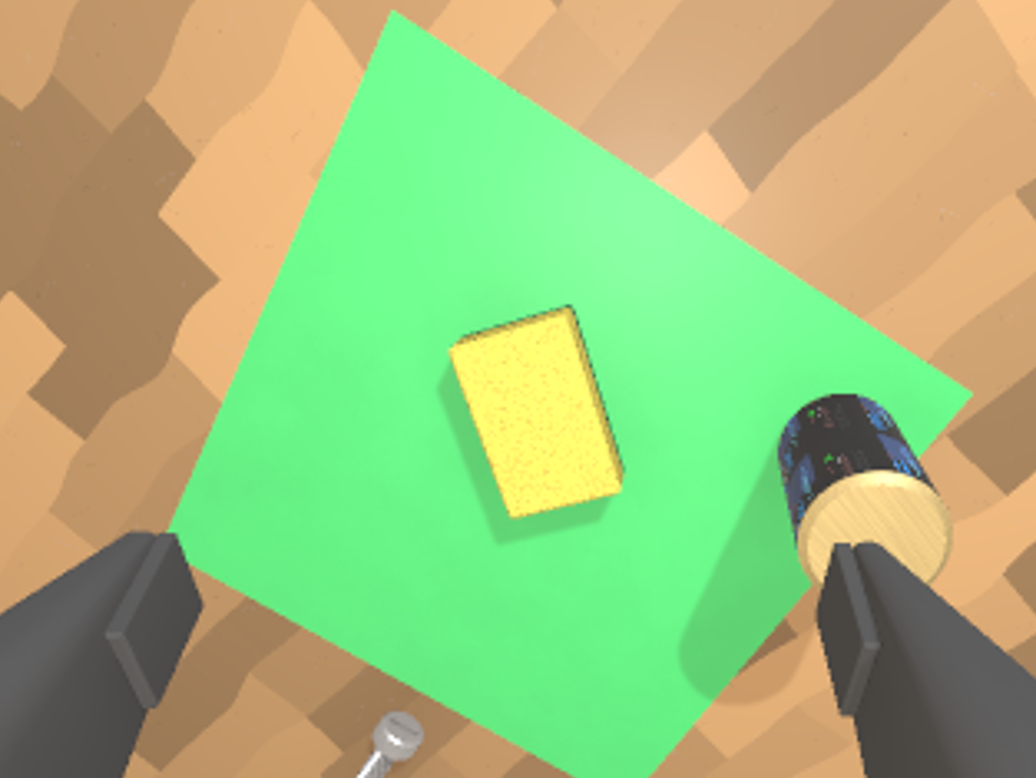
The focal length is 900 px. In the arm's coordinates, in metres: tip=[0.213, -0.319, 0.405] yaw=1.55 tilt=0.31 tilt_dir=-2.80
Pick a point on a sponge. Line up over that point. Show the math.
Sponge: pixel (537, 412)
Spot straight below the gripper: (653, 227)
Error right in the picture ~ -0.056 m
Error up in the picture ~ -0.093 m
Picture right, in the arm's axes = (cos(yaw), sin(yaw)) = (cos(1.55), sin(1.55)) = (0.021, 1.000)
Picture up, in the arm's axes = (-sin(yaw), cos(yaw)) = (-1.000, 0.021)
Move = error right * picture right + error up * picture up = -0.056 * (0.021, 1.000) + (-0.093) * (-1.000, 0.021) = (0.092, -0.058) m
Target = tip + move = (0.213, -0.319) + (0.092, -0.058) = (0.305, -0.377) m
Distance to move = sqrt(0.092**2 + (-0.058)**2) = 0.109 m
Lined up already (within 0.02 m)? 0.109 >= 0.02, so no
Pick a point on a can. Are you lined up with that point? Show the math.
Can: pixel (858, 488)
Spot straight below the gripper: (653, 227)
Error right in the picture ~ 0.097 m
Error up in the picture ~ -0.089 m
Picture right, in the arm's axes = (cos(yaw), sin(yaw)) = (cos(1.55), sin(1.55)) = (0.021, 1.000)
Picture up, in the arm's axes = (-sin(yaw), cos(yaw)) = (-1.000, 0.021)
Move = error right * picture right + error up * picture up = 0.097 * (0.021, 1.000) + (-0.089) * (-1.000, 0.021) = (0.091, 0.095) m
Target = tip + move = (0.213, -0.319) + (0.091, 0.095) = (0.304, -0.224) m
Distance to move = sqrt(0.091**2 + 0.095**2) = 0.132 m
Lined up (within 0.02 m)? 0.132 >= 0.02, so no
